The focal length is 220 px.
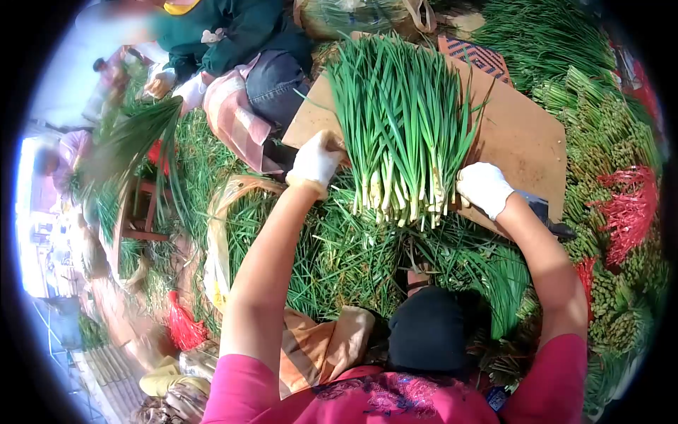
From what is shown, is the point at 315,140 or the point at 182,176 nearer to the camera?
the point at 315,140

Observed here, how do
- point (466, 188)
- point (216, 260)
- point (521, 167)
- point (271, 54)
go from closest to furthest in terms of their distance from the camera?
1. point (466, 188)
2. point (521, 167)
3. point (271, 54)
4. point (216, 260)

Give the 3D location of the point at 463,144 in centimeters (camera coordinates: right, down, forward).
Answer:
(22.5, -13.2, 36.2)

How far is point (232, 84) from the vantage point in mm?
394

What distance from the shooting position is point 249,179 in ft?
2.34

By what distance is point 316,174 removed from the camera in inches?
13.15

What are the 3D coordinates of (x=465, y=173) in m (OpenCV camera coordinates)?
(0.201, -0.067, 0.325)

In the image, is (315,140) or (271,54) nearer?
(315,140)

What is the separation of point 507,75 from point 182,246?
5.501ft

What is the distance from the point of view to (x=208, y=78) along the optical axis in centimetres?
40.1

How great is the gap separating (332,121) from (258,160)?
0.840ft

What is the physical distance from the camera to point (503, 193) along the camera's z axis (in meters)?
0.26

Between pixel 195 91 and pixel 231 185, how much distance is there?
15.15 inches

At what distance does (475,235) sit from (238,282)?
0.64 meters

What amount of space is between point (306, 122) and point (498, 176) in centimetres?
39.1

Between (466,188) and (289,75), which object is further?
(289,75)

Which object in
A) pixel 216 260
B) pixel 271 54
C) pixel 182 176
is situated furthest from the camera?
pixel 182 176

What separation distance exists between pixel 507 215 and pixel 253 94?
0.54 metres

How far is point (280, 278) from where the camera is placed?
0.28 m

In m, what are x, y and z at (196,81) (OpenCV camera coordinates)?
(-0.396, -0.346, 0.388)

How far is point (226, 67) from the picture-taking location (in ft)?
1.32

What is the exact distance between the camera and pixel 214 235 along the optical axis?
2.234ft

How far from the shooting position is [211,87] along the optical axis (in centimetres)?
39.8
